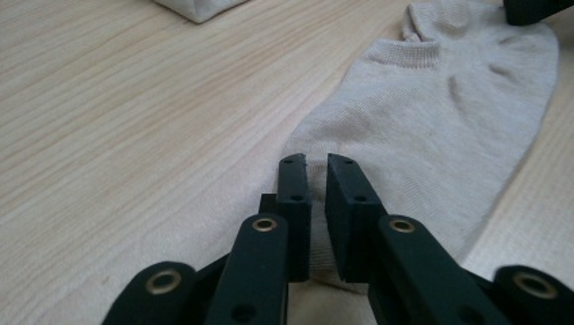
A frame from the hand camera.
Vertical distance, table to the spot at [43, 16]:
0.0 cm.
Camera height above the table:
10.5 cm.
